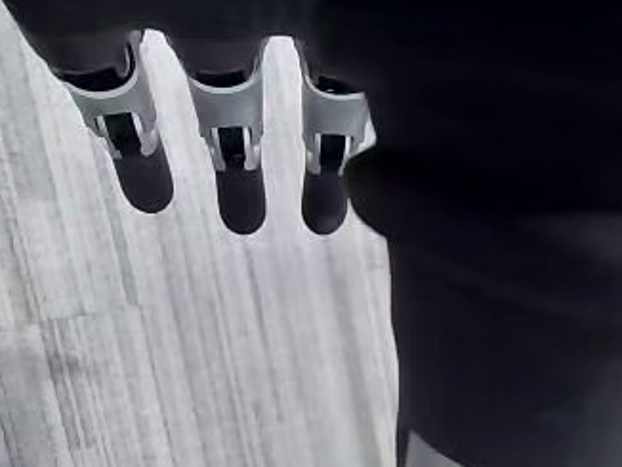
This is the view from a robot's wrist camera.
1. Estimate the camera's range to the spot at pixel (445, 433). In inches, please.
2.7 inches
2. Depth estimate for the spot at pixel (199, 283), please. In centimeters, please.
59.7 centimeters
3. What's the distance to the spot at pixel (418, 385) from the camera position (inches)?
2.8 inches
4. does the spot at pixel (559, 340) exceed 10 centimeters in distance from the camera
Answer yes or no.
No
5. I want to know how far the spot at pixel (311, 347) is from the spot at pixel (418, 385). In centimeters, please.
60.2 centimeters
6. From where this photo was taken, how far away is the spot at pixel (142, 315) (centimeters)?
55.6 centimeters
